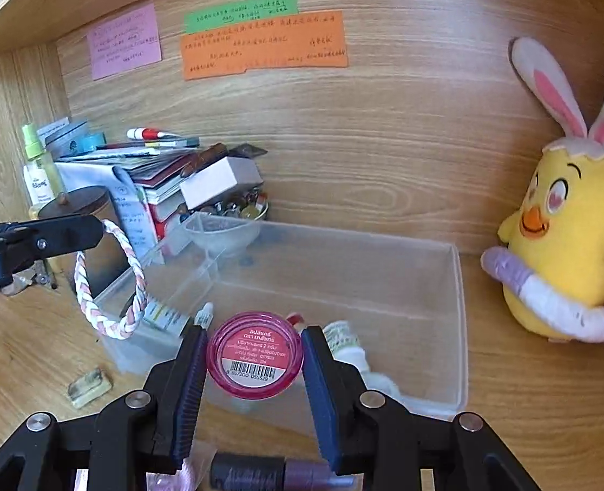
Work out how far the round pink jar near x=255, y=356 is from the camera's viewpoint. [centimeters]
Along the camera's viewing axis, the round pink jar near x=255, y=356 is 11.6 cm out.
